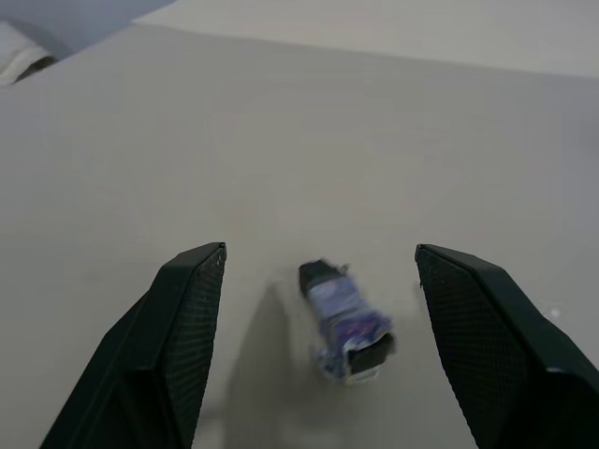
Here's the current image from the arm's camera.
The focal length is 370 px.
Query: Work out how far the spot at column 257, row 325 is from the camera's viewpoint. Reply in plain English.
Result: The spot at column 257, row 325 sits about 12.1 centimetres away.
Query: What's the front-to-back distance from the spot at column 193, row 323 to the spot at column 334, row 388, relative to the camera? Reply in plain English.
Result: The gap is 3.4 centimetres.
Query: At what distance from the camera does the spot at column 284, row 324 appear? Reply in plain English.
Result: About 12.2 centimetres from the camera.
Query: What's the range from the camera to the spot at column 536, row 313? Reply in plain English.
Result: Close to 6.5 centimetres.
